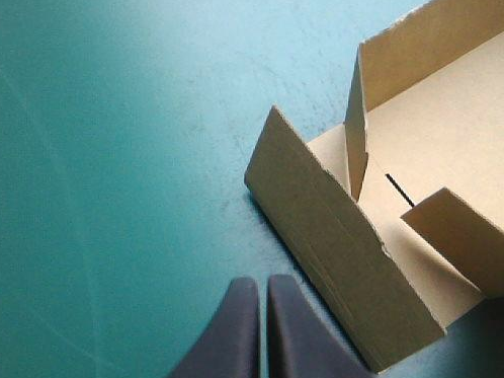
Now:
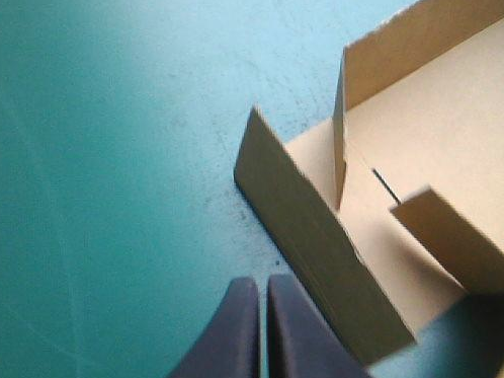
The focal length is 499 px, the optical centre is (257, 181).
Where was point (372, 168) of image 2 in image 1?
[387, 174]
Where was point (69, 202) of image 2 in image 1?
[89, 205]
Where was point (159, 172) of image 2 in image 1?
[177, 176]
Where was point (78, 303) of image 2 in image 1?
[98, 304]
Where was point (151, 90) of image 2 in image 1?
[169, 95]
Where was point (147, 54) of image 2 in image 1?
[165, 59]
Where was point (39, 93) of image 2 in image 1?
[61, 98]
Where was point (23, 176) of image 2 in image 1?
[45, 180]
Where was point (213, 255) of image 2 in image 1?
[230, 259]
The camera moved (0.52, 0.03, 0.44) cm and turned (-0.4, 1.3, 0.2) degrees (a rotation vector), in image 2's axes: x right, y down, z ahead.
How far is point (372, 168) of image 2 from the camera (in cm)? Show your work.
In image 1: (387, 174)
Lens distortion: small
Without the rotation = (387, 174) rotated by (0.4, -1.3, -0.2) degrees = (375, 170)
Shift in x = 375 − 372 = 3 px, too small to triangulate
Depth ≈ 44.0 cm
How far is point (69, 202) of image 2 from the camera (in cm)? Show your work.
In image 1: (89, 205)
Lens distortion: small
Without the rotation = (89, 205) rotated by (0.4, -1.3, -0.2) degrees = (76, 202)
Shift in x = 76 − 69 = 7 px, too small to triangulate
Depth ≈ 44.0 cm
